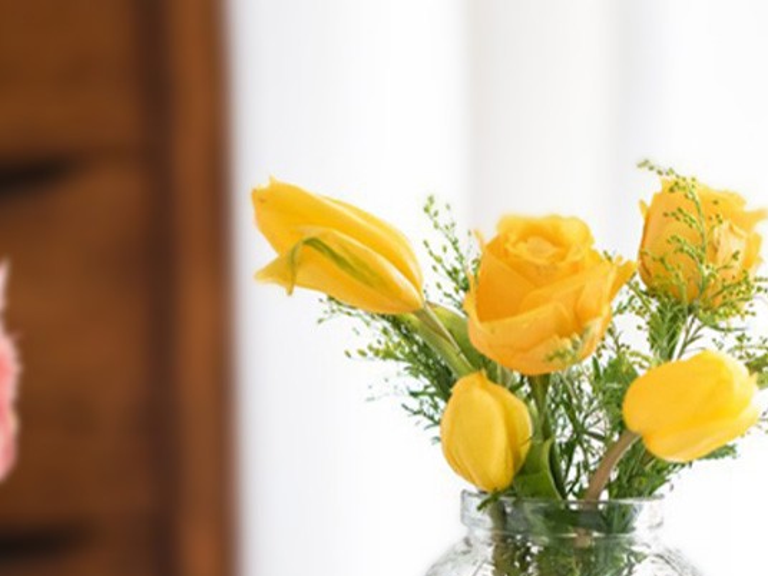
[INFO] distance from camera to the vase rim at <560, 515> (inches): 44.6
